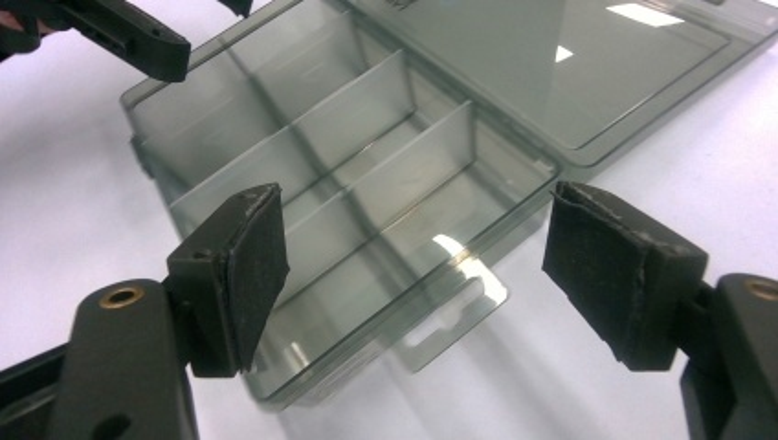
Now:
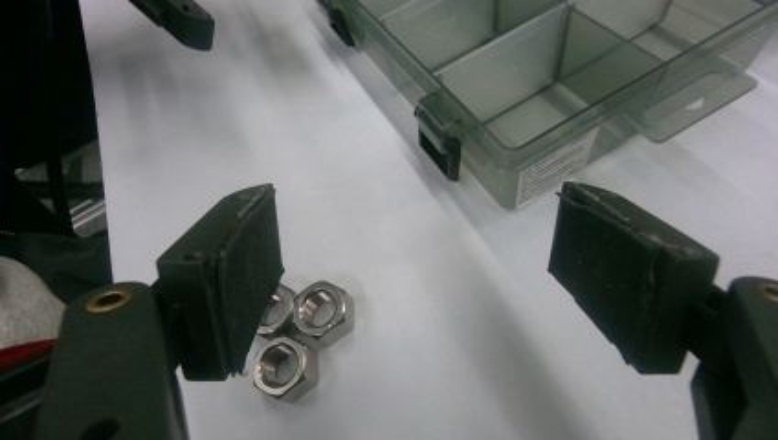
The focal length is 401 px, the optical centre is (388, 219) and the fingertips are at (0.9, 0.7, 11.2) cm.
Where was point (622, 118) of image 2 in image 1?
[385, 336]
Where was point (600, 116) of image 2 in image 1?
[367, 335]
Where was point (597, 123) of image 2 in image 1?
[367, 341]
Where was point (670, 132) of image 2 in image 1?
[423, 360]
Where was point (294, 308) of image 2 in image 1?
out of view
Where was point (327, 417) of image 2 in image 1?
out of view
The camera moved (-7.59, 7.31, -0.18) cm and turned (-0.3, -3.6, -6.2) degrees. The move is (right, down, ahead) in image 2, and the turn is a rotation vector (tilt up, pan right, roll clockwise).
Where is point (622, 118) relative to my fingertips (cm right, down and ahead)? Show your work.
Match in image 1: (385, 336)
Lens distortion: small
Without the rotation = (385, 336) rotated by (0.3, 3.6, 6.2) degrees = (398, 334)
Disparity in x = 398 - 622 = -224 px
Pixels from centre = 398 - 388 = 10 px
Depth = (focal length * move right - pixels from centre * move ahead) / disparity = (401 * (-7.59) - 10 * (-0.18)) / (-224) = (-3043.59 - (-1.8)) / (-224) = -3041.79 / (-224) = 13.6 cm
Right of the camera = (x - centre x) * depth / focal length = (622 - 388) * 13.6 / 401 = 7.9 cm
Down from the camera = (y - centre y) * depth / focal length = (118 - 219) * 13.6 / 401 = -3.4 cm
Offset = (right, down, depth) - fingertips = (7.9, -3.4, 13.6) - (0.9, 0.7, 11.2) = (7.0, -4.1, 2.4) cm
Between the fingers? no
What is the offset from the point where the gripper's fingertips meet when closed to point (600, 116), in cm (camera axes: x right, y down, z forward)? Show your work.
Match in image 1: (367, 335)
Lens distortion: small
Without the rotation = (367, 335) rotated by (0.3, 3.6, 6.2) degrees = (380, 331)
Disparity in x = 380 - 600 = -220 px
Pixels from centre = 380 - 388 = -8 px
Depth = (focal length * move right - pixels from centre * move ahead) / disparity = (401 * (-7.59) - (-8) * (-0.18)) / (-220) = (-3043.59 - 1.44) / (-220) = -3045.03 / (-220) = 13.8 cm
Right of the camera = (x - centre x) * depth / focal length = (600 - 388) * 13.8 / 401 = 7.3 cm
Down from the camera = (y - centre y) * depth / focal length = (116 - 219) * 13.8 / 401 = -3.5 cm
Offset = (right, down, depth) - fingertips = (7.3, -3.5, 13.8) - (0.9, 0.7, 11.2) = (6.4, -4.2, 2.6) cm
Between the fingers? no
